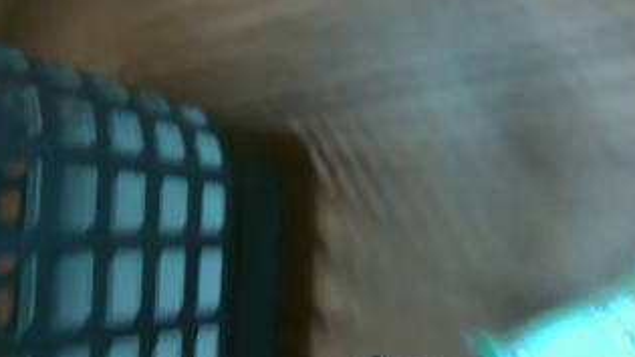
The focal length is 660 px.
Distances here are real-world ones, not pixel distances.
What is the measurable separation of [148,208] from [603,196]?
183 mm

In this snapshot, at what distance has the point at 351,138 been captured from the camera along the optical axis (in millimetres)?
323

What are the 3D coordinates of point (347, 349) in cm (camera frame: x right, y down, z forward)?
(1.5, 8.1, 31.3)

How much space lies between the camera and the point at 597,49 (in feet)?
0.78

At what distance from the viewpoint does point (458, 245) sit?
27.5 centimetres

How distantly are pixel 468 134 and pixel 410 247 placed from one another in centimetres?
5.7

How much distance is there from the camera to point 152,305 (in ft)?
0.93

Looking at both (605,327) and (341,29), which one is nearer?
(605,327)

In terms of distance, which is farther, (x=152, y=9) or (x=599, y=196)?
(x=152, y=9)

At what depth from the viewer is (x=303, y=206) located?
1.125 ft

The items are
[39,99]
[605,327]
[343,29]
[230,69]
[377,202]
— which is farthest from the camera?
[230,69]

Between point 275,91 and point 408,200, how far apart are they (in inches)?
4.41

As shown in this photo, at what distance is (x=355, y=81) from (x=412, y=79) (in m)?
0.04

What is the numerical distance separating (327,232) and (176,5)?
209mm

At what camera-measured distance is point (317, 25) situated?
0.35 metres

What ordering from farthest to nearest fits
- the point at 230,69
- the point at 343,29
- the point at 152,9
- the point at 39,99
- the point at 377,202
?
1. the point at 152,9
2. the point at 230,69
3. the point at 343,29
4. the point at 377,202
5. the point at 39,99

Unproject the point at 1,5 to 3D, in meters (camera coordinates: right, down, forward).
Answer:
(-0.289, -0.161, 0.629)

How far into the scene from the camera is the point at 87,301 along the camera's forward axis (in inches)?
10.26

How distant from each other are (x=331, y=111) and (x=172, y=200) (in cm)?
9.2

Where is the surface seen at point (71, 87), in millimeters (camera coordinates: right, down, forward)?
(-95, -36, 267)

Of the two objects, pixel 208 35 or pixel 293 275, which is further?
pixel 208 35

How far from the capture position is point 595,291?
0.23 metres

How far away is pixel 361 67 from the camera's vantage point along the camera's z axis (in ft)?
1.06
